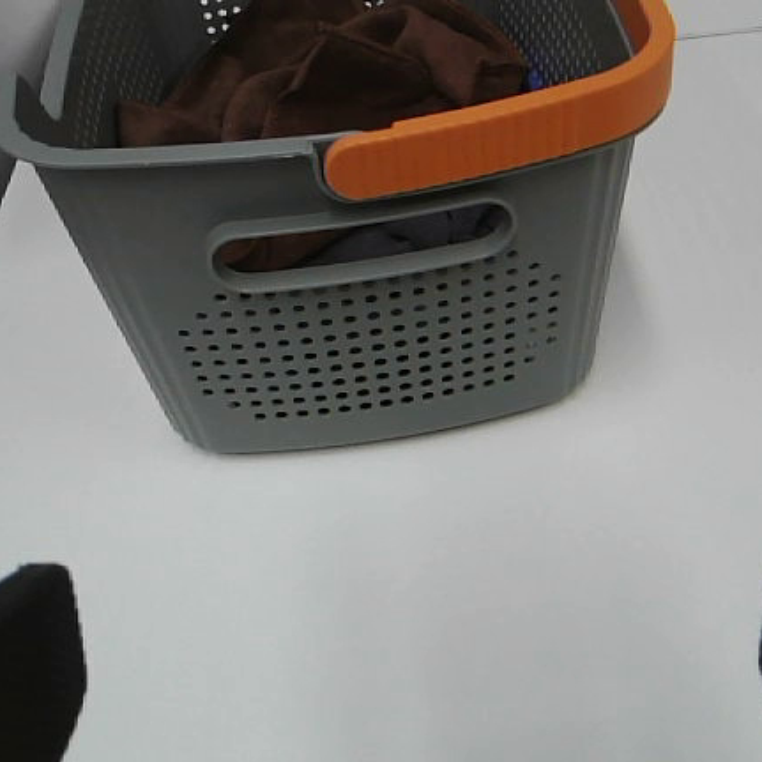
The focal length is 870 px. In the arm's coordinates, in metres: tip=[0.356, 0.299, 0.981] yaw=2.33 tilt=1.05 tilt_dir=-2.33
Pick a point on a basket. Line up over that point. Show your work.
Basket: pixel (384, 336)
Going straight down, the gripper lands: below the image
Offset right in the image ≈ -0.026 m
Offset up in the image ≈ 0.209 m
Image right, in the arm's axes = (cos(yaw), sin(yaw)) = (cos(2.33), sin(2.33)) = (-0.688, 0.725)
Image up, in the arm's axes = (-sin(yaw), cos(yaw)) = (-0.725, -0.688)
Move = offset right × image right + offset up × image up = -0.026 × (-0.688, 0.725) + 0.209 × (-0.725, -0.688) = (-0.134, -0.163) m
Target = tip + move = (0.356, 0.299) + (-0.134, -0.163) = (0.222, 0.136) m
Length of the move = √((-0.134)² + (-0.163)²) = 0.211 m
Already lined up (within 0.02 m)? 0.211 ≥ 0.02, so no
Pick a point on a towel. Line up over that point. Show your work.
Towel: pixel (347, 73)
Going straight down, the gripper lands: below the image
Offset right in the image ≈ -0.048 m
Offset up in the image ≈ 0.383 m
Image right, in the arm's axes = (cos(yaw), sin(yaw)) = (cos(2.33), sin(2.33)) = (-0.688, 0.725)
Image up, in the arm's axes = (-sin(yaw), cos(yaw)) = (-0.725, -0.688)
Move = offset right × image right + offset up × image up = -0.048 × (-0.688, 0.725) + 0.383 × (-0.725, -0.688) = (-0.245, -0.298) m
Target = tip + move = (0.356, 0.299) + (-0.245, -0.298) = (0.111, 0.001) m
Length of the move = √((-0.245)² + (-0.298)²) = 0.386 m
Already lined up (within 0.02 m)? 0.386 ≥ 0.02, so no
